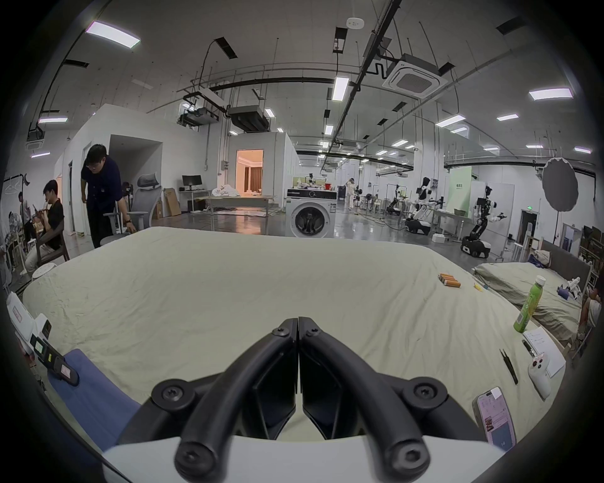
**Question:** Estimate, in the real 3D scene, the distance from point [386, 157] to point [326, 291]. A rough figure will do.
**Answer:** 29 feet

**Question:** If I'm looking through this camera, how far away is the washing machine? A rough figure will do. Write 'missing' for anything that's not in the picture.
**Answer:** 7 feet

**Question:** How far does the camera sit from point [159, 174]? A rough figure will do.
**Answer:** 13 feet

